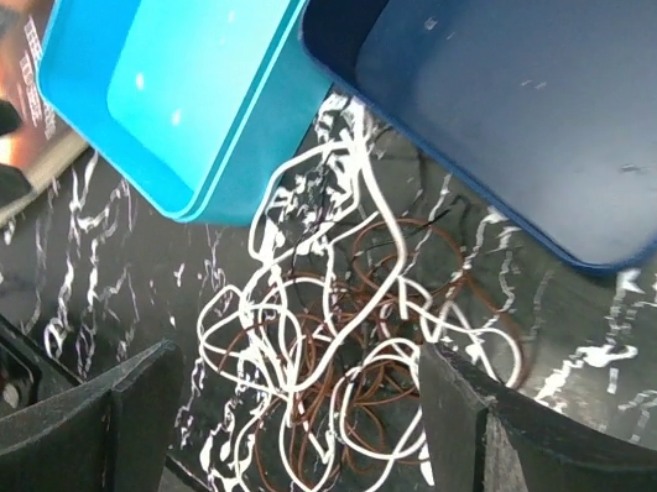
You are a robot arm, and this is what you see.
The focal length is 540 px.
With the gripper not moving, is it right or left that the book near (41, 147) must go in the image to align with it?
right

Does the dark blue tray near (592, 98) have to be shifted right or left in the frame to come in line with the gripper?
left

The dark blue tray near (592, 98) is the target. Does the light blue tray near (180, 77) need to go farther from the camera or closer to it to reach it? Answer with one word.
closer

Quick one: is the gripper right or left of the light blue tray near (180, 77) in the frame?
right

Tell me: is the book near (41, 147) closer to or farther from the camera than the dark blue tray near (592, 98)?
farther

